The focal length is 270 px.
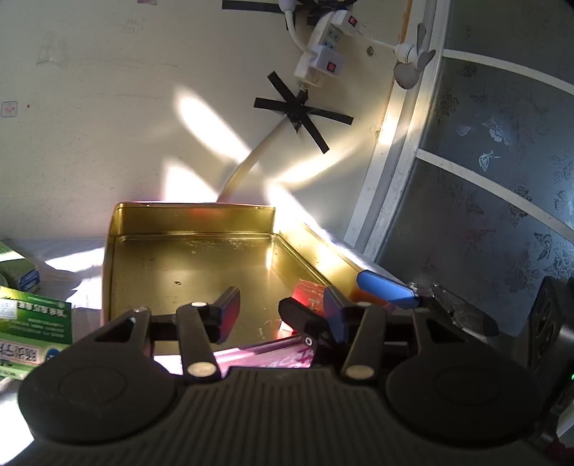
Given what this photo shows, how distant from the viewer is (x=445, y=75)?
46.8cm

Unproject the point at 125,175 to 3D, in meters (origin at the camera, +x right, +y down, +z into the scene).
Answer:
(-0.243, -0.087, 0.363)

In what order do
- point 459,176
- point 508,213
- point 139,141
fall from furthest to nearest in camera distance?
point 459,176 > point 508,213 > point 139,141

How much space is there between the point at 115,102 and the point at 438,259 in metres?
0.697

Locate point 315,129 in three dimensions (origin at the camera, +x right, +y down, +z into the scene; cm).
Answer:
(6.9, -20.0, 50.0)

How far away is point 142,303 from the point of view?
0.907 ft

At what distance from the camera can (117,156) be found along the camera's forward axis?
34.3cm

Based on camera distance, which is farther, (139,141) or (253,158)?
(253,158)

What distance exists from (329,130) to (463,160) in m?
0.306

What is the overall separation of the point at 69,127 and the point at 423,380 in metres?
0.453

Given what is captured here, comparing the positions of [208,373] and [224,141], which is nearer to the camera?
[208,373]

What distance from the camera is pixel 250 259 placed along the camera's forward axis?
0.434 m

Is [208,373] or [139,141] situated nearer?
[208,373]

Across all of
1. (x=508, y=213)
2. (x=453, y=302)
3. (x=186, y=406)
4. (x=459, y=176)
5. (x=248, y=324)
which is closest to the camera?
(x=186, y=406)

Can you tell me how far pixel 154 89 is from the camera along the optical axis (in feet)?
1.061

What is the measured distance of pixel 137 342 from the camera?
0.068 meters

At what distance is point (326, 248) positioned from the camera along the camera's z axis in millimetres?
406

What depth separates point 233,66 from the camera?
36.5cm

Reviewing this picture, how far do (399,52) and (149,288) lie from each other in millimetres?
538

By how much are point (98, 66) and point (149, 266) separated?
305 millimetres

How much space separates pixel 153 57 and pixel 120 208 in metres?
0.236

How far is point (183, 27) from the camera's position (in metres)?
0.293

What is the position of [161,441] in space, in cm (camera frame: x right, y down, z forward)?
(-2.3, 4.1, 3.6)
